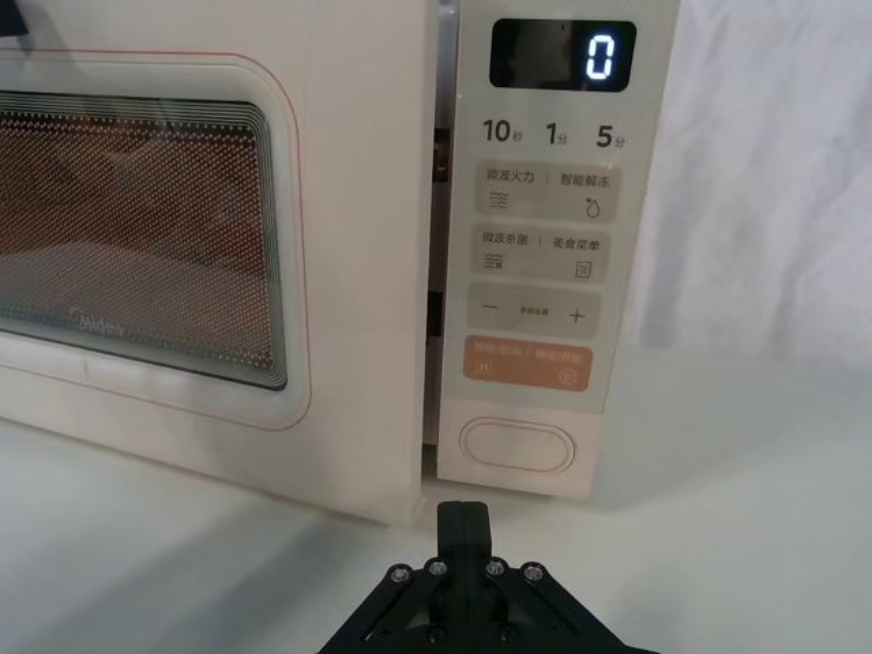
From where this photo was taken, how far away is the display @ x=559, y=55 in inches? 7.9
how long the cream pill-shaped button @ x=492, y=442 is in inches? 2.2
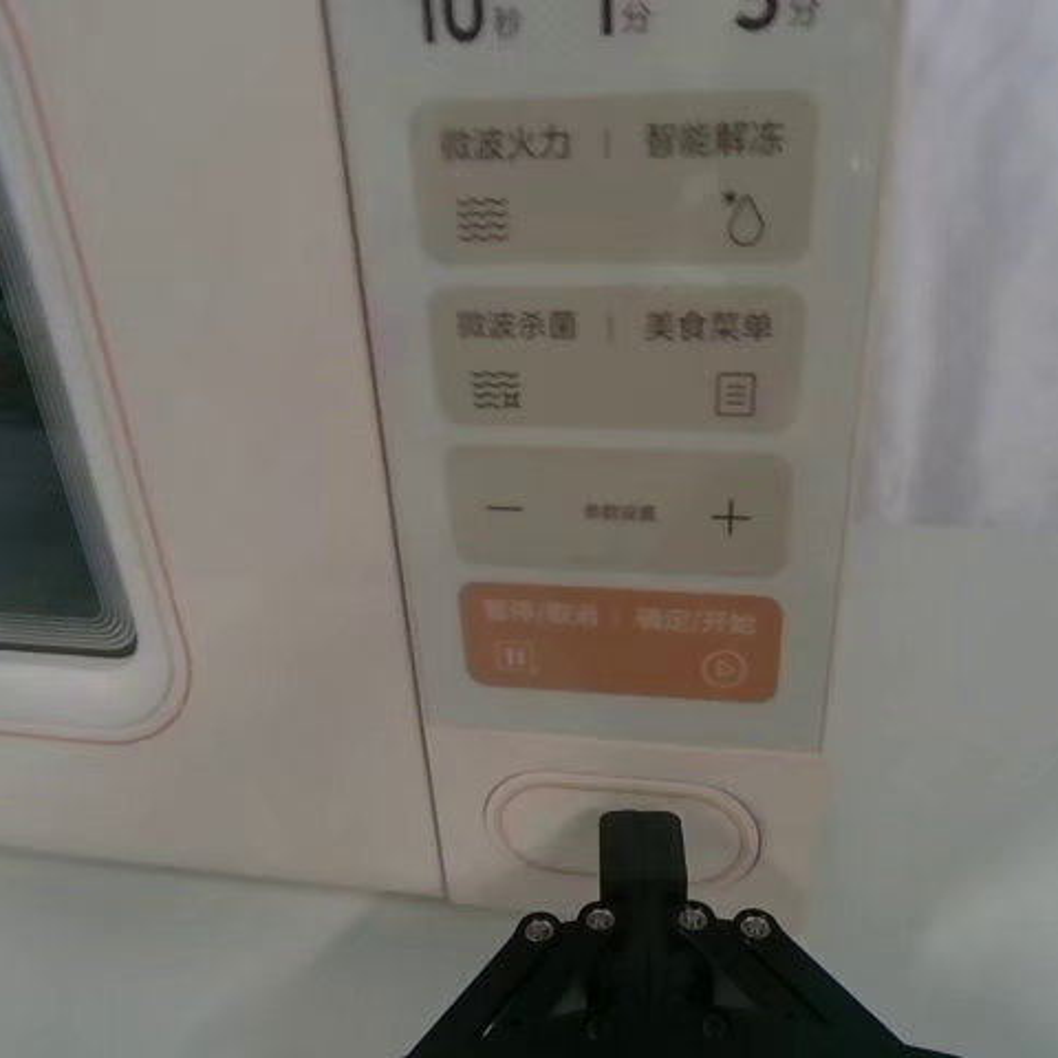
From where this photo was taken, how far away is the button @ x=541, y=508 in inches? 5.8
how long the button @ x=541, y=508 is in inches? 2.2
